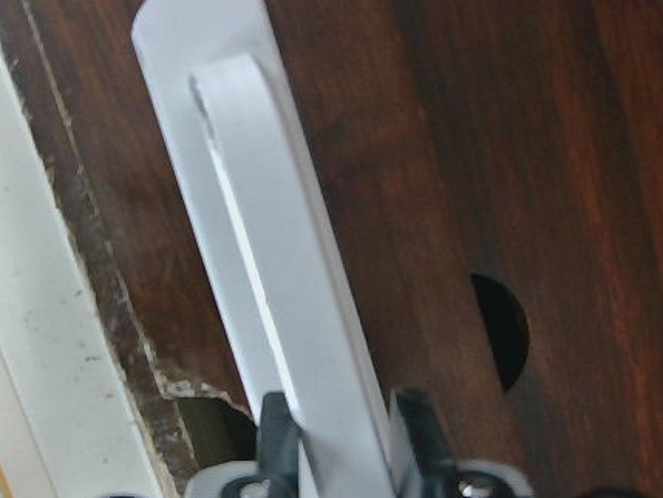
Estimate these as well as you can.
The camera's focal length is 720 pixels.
spatial distance the spot at pixel column 93, row 455 to the handle at column 251, row 228 - 9.8 cm
depth order the spot at pixel column 125, row 229 vs the handle at column 251, row 228 - farther - the spot at pixel column 125, row 229
the spot at pixel column 515, row 327 z distance from camera - 21.1 cm
the spot at pixel column 322, row 422 depth (from camera) - 14.3 cm
depth of the spot at pixel column 623, row 446 - 22.0 cm
the spot at pixel column 592, row 263 depth from viewpoint - 21.3 cm
